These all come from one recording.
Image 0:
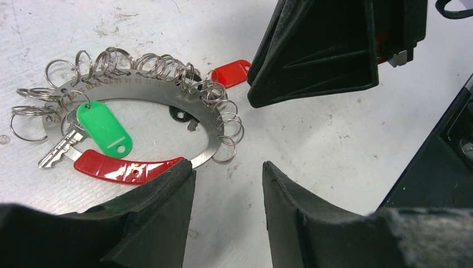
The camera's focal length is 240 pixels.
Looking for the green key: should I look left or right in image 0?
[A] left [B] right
A
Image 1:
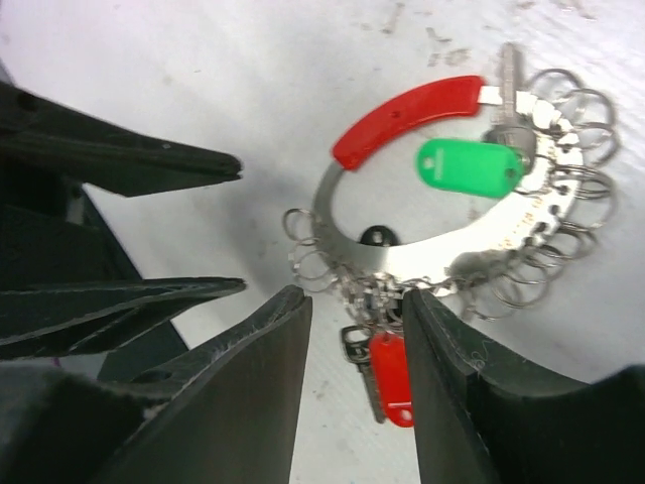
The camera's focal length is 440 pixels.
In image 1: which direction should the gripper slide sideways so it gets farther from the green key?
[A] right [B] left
B
